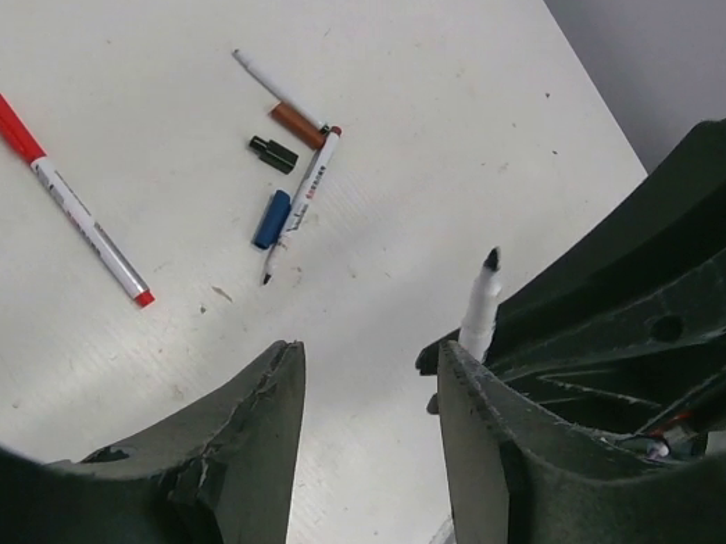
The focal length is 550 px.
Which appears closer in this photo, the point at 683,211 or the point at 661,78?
the point at 683,211

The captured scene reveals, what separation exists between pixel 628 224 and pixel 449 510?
0.30 meters

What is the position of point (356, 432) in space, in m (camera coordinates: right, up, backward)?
(-0.005, -0.112, -0.376)

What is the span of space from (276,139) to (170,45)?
92 mm

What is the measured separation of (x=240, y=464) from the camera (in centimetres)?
8.1

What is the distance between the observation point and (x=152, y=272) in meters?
0.33

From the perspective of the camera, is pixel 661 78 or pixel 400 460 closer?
pixel 400 460

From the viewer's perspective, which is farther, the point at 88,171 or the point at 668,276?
the point at 88,171

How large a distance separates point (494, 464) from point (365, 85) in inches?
16.09

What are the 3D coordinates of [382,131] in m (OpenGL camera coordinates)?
(0.016, 0.114, -0.443)

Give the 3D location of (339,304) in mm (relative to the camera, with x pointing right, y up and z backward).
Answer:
(-17, -24, -390)

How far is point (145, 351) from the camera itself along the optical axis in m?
0.32

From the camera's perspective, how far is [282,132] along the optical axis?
1.300 feet

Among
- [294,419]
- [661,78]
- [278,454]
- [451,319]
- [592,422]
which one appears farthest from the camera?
[661,78]

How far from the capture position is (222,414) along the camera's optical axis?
0.09m

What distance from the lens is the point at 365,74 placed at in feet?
1.47

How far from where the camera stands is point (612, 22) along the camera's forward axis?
60.5cm

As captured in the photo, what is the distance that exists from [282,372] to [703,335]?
0.12m

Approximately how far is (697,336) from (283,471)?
118 millimetres

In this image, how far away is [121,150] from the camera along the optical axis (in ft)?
1.10

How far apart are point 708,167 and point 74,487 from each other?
6.75 inches

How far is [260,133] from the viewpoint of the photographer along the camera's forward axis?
387mm

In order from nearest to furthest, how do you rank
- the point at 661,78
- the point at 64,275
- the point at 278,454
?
the point at 278,454 < the point at 64,275 < the point at 661,78
